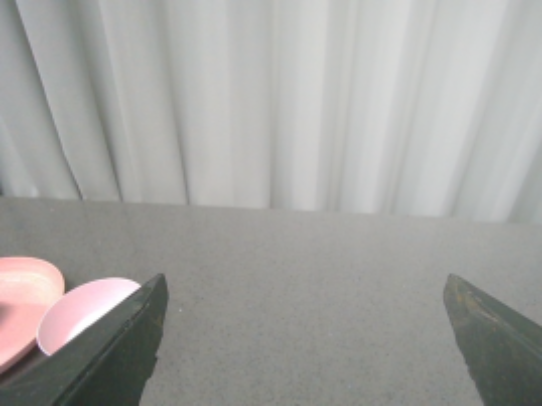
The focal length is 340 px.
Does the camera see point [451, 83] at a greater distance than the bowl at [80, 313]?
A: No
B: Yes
B
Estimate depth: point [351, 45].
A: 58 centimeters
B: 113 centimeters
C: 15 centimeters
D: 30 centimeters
A
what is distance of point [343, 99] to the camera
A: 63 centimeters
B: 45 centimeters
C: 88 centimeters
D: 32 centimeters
A
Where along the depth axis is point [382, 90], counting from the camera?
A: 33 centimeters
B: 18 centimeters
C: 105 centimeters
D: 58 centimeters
D
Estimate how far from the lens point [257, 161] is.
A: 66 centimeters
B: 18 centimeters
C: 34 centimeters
A
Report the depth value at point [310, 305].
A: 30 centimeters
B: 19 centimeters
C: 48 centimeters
C
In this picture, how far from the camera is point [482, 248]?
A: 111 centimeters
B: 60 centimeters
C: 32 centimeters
B
